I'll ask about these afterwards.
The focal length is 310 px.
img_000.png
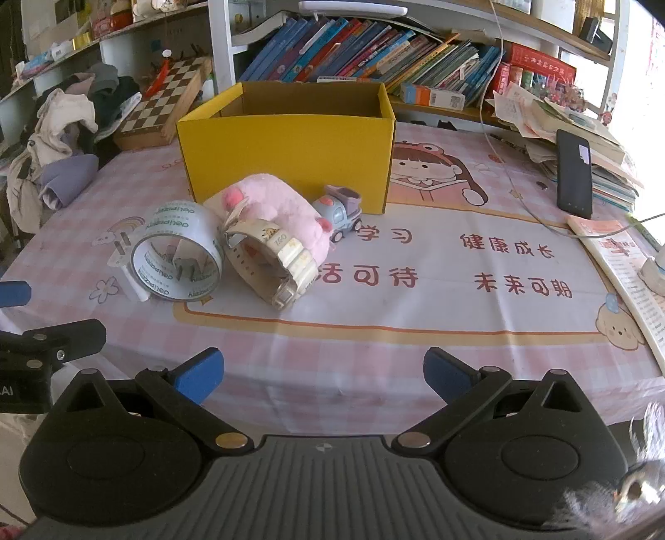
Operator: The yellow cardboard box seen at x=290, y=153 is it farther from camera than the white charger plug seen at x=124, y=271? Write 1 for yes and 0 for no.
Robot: 1
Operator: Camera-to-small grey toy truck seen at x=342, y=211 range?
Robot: 30.9 cm
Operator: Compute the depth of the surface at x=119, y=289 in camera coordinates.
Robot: 27.9 cm
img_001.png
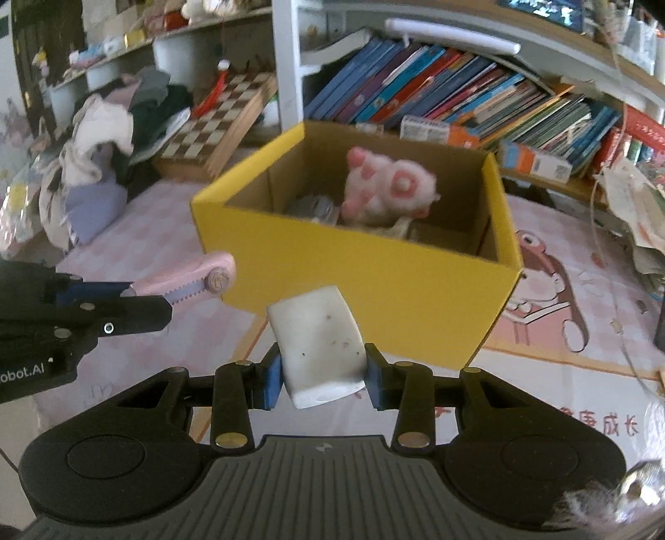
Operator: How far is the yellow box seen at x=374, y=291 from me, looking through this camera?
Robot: 21.1 cm
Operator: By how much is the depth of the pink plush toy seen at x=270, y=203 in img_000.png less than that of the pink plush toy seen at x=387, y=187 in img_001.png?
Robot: 4.5 cm
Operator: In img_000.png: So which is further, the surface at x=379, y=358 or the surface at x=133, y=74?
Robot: the surface at x=133, y=74
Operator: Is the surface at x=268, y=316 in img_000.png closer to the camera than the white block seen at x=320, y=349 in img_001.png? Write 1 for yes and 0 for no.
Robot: 0
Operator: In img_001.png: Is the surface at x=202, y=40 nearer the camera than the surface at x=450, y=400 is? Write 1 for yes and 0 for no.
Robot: 0
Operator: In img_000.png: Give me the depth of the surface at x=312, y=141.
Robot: 29.8 cm
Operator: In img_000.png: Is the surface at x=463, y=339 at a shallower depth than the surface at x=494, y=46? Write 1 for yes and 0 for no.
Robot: 1
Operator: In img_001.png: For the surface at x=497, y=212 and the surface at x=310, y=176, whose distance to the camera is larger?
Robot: the surface at x=310, y=176
